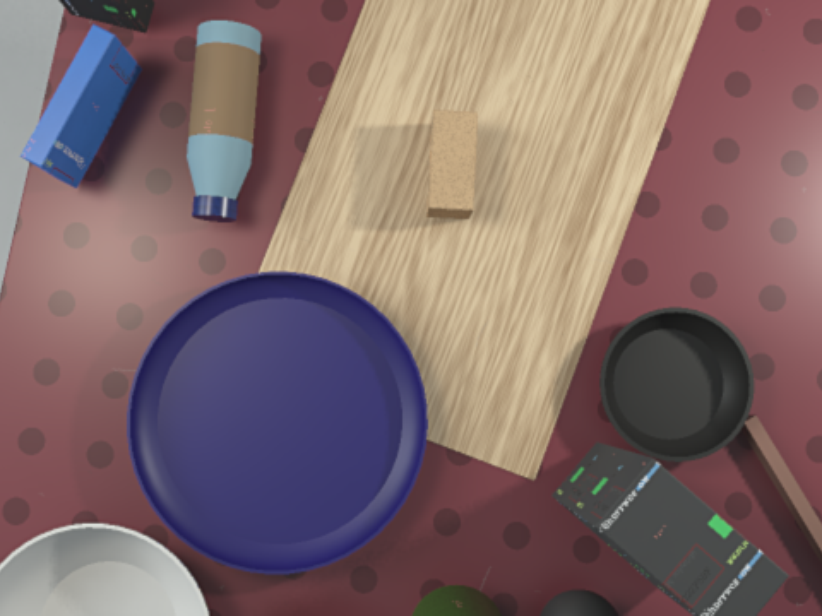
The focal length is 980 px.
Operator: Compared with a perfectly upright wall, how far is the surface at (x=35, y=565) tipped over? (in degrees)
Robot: approximately 37 degrees
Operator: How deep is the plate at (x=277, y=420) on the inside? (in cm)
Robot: approximately 1.7 cm
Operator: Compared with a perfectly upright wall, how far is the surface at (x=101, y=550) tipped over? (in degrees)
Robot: approximately 45 degrees
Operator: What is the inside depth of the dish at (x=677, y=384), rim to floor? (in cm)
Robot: approximately 2.1 cm
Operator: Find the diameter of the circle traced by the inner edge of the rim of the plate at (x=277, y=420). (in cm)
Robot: approximately 19.8 cm
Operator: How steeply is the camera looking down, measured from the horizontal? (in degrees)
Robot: approximately 85 degrees
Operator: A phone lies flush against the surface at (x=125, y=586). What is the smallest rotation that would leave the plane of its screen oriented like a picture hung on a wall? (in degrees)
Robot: approximately 90 degrees
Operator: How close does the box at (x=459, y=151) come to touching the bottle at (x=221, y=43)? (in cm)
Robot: approximately 12.3 cm
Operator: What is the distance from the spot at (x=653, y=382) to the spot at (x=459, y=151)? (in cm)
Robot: approximately 20.8 cm
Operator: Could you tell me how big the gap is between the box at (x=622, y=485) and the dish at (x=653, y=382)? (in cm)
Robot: approximately 1.1 cm
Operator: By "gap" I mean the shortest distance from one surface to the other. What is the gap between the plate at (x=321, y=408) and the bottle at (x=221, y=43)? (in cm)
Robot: approximately 3.9 cm
